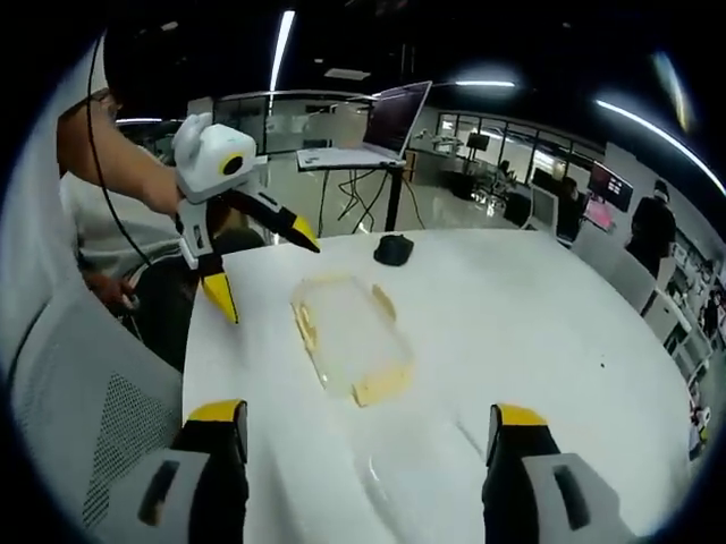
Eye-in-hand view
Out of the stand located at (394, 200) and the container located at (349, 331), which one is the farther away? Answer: The stand.
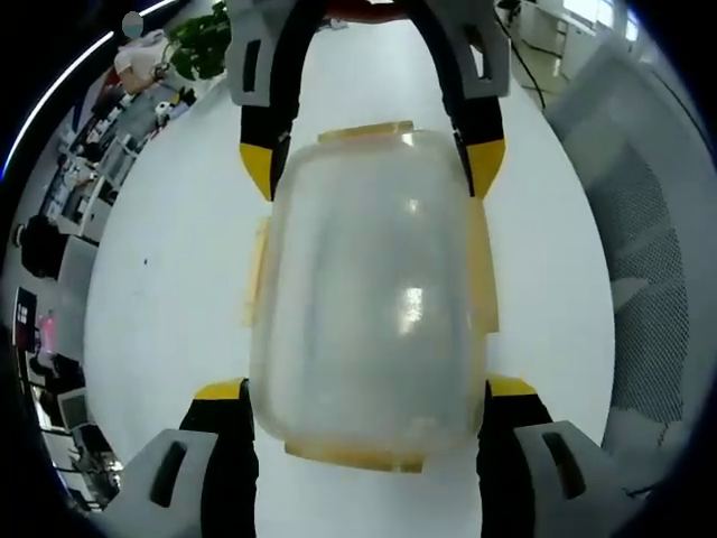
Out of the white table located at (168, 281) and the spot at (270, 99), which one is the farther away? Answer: The white table located at (168, 281).
